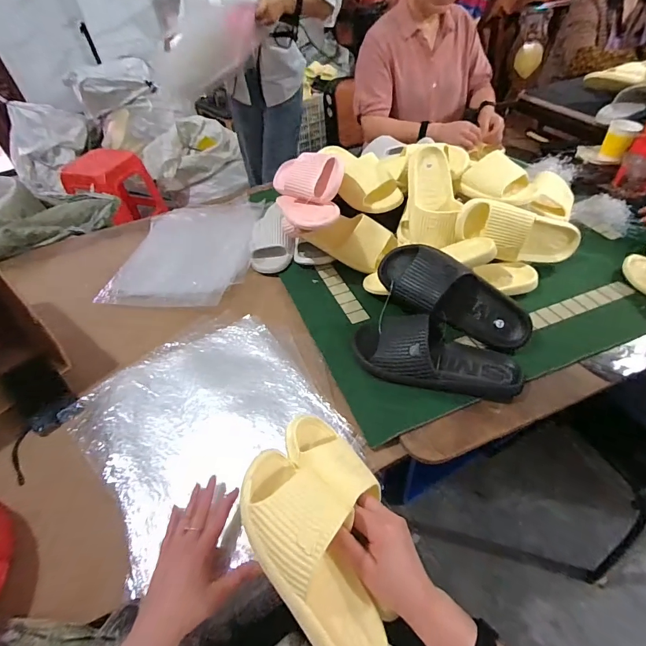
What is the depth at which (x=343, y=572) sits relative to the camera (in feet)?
1.380

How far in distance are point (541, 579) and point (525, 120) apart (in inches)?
58.94

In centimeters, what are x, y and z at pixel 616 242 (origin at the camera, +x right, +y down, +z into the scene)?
(71.6, -19.7, 91.5)

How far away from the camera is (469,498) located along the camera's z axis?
3.688 ft

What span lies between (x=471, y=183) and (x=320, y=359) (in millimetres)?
520

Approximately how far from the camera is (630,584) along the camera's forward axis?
1021 millimetres

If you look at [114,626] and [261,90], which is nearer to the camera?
[114,626]

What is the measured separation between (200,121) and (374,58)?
156.3 centimetres

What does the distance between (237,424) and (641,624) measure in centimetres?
121.5

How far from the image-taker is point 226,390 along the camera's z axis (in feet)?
2.128

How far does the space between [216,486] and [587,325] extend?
28.65 inches

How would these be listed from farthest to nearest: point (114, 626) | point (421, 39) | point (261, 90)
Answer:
point (261, 90) > point (421, 39) > point (114, 626)

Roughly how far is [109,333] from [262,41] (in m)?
1.286

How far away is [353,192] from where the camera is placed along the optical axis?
0.825m

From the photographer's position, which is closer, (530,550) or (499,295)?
(499,295)

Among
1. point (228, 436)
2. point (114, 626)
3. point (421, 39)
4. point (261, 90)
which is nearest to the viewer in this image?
point (114, 626)

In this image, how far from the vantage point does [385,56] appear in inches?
47.94

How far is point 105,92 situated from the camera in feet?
7.427

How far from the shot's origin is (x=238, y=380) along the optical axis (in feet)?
2.167

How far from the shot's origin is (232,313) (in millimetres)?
780

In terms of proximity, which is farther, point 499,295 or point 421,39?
point 421,39

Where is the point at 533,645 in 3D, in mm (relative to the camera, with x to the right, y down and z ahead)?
(533, 816, 946)

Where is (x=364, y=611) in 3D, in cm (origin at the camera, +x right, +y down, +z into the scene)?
(4.4, 31.0, 40.0)
